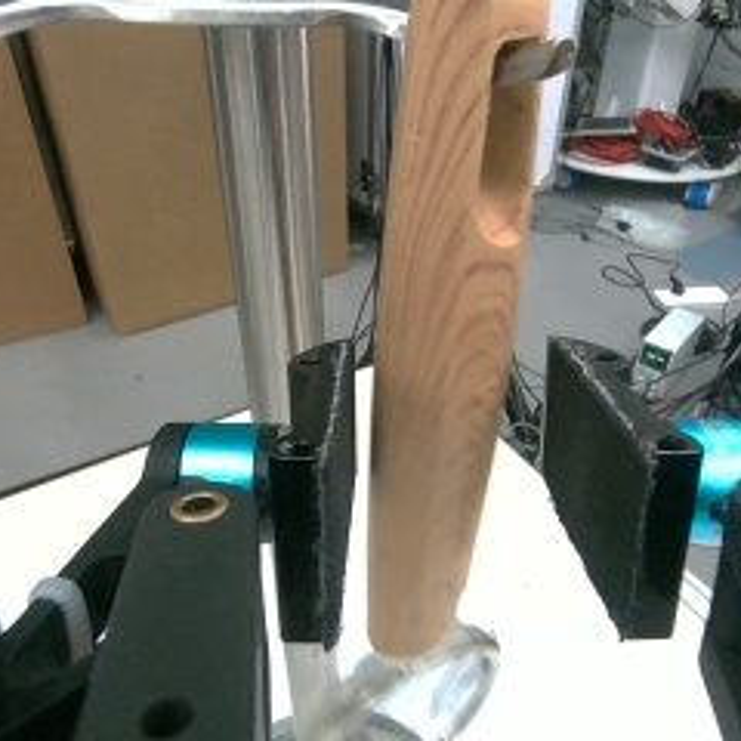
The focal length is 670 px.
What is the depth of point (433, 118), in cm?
7.9
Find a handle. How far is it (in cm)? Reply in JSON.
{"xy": [467, 121], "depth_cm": 7.8}
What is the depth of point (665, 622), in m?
0.08
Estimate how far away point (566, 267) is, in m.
2.28
